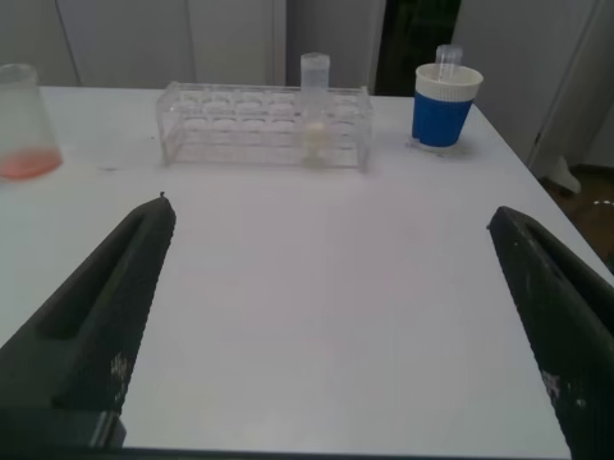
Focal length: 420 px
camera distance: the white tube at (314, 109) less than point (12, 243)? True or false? False
